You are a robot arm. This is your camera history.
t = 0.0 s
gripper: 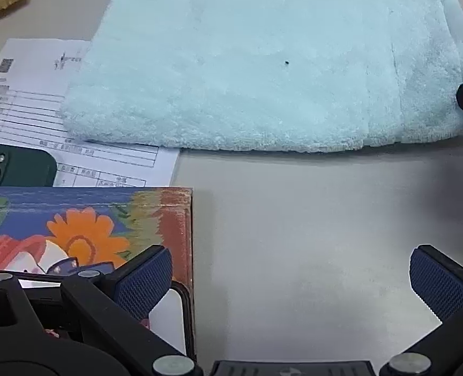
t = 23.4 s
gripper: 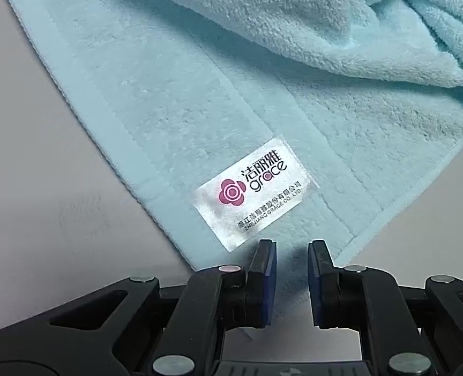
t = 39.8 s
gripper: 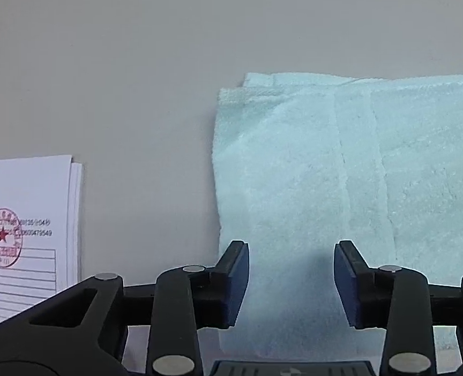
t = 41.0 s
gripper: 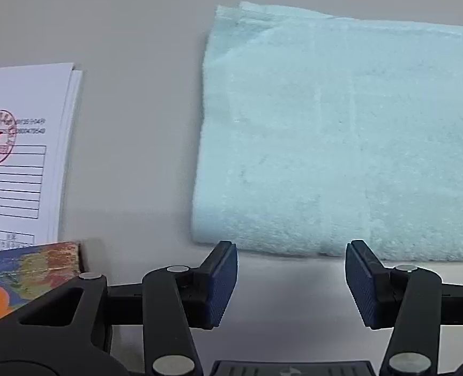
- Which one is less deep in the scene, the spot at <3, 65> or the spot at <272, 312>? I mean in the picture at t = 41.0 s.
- The spot at <272, 312> is closer.
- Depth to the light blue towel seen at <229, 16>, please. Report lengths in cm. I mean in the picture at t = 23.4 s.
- Approximately 15.6 centimeters.
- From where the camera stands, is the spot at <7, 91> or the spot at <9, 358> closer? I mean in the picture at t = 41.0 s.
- The spot at <9, 358> is the nearer one.
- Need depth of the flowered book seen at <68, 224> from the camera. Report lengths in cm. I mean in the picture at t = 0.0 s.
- I'd say 24.2 centimeters.
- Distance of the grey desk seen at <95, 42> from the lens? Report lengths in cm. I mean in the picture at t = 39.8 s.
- Around 24.6 centimeters.
